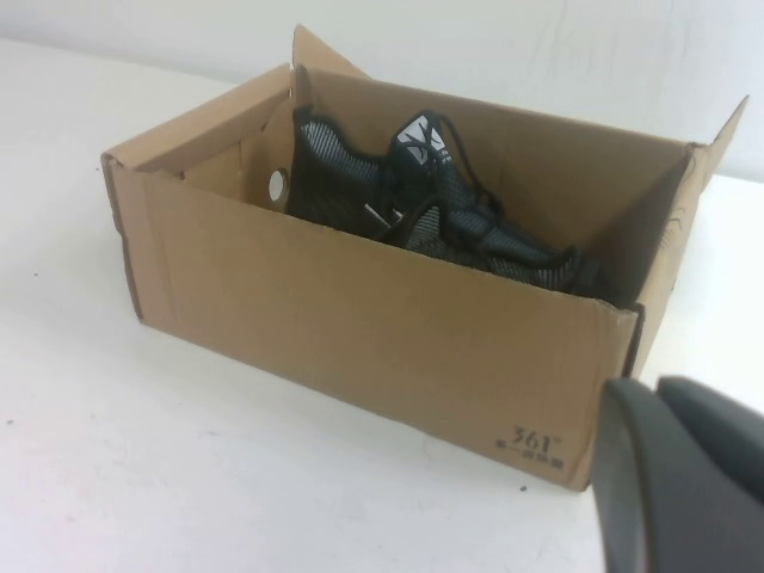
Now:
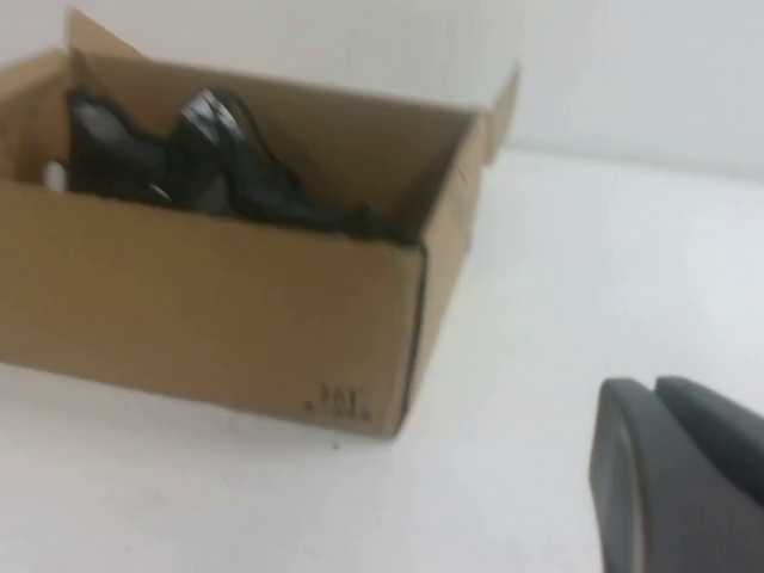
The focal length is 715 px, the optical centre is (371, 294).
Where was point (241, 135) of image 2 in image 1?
[450, 159]
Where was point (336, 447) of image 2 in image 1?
[524, 488]
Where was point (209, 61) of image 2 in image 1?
[416, 68]
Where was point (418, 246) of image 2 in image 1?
[637, 309]
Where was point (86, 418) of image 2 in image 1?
[293, 423]
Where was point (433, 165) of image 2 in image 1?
[647, 198]
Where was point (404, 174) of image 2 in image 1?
[612, 205]
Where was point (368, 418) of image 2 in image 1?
[559, 466]
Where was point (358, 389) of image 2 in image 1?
[553, 436]
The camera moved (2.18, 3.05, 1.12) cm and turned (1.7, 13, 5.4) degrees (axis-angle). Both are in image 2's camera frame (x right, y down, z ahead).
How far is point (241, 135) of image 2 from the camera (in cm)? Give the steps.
Match in image 1: (450, 159)
Lens distortion: small
Without the rotation = (450, 159) rotated by (-1.7, -13, -5.4) degrees = (275, 181)
Shift in y = 181 - 135 = 46 px
Pixels from centre = 181 - 294 = -113 px
Depth = (focal length * move down - pixels from centre * move ahead) / shift = (715 * 3.05 - (-113) * 1.12) / 46 = (2180.75 - (-126.56)) / 46 = 2307.31 / 46 = 50.2 cm
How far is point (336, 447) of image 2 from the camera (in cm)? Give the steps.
Match in image 1: (524, 488)
Lens distortion: small
Without the rotation = (524, 488) rotated by (-1.7, -13, -5.4) degrees = (378, 498)
Shift in y = 498 - 447 = 51 px
Pixels from centre = 498 - 294 = 204 px
Depth = (focal length * move down - pixels from centre * move ahead) / shift = (715 * 3.05 - 204 * 1.12) / 51 = (2180.75 - 228.48) / 51 = 1952.27 / 51 = 38.3 cm
